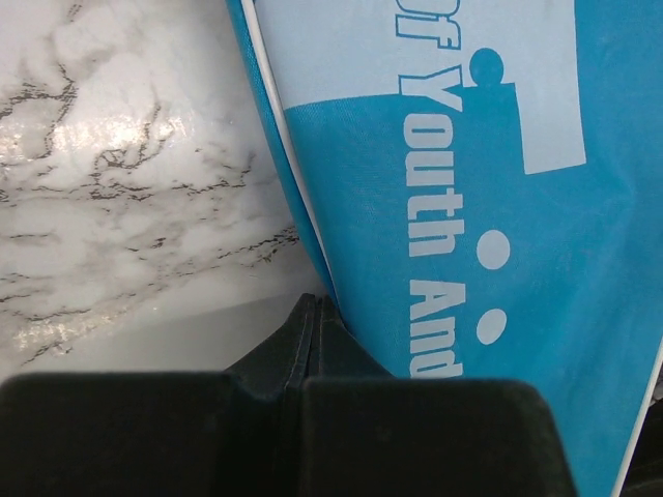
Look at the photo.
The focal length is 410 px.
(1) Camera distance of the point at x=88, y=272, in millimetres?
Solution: ~129 millimetres
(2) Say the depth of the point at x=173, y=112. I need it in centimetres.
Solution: ~12.8 centimetres
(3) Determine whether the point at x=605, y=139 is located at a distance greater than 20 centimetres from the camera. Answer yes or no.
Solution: no
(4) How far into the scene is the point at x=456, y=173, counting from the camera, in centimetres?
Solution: ~12.6 centimetres
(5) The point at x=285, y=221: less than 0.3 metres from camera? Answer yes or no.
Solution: yes
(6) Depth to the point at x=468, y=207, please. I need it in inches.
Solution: ~5.1 inches
